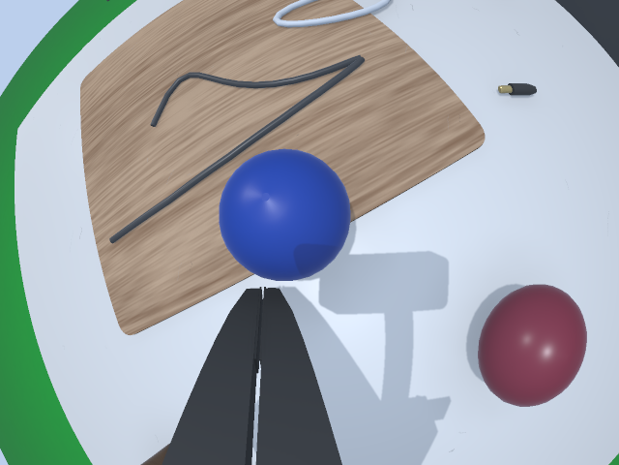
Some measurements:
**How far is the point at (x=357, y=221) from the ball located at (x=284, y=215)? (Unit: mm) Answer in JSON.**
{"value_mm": 65}

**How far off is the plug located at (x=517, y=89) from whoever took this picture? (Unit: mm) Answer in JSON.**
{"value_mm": 138}

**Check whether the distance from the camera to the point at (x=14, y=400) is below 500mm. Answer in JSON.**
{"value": false}

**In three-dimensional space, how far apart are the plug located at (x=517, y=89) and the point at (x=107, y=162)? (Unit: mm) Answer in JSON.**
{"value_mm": 320}

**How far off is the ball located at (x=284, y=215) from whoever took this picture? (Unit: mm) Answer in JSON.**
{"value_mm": 94}

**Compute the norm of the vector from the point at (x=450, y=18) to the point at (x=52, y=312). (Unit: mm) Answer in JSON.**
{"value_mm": 441}

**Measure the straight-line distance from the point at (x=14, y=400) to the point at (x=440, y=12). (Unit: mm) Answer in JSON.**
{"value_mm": 3101}

